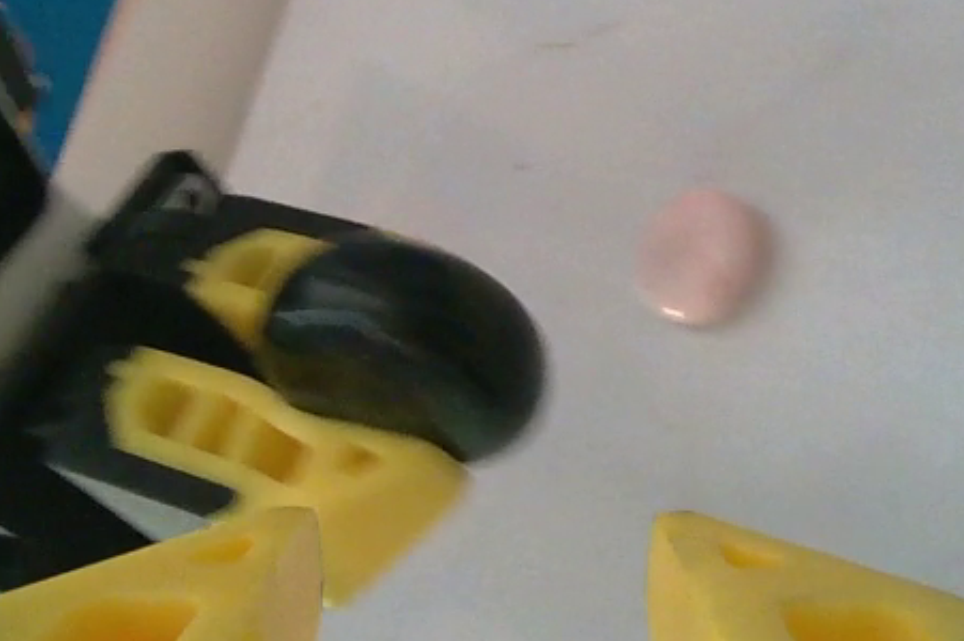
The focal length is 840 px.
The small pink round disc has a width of 45 mm.
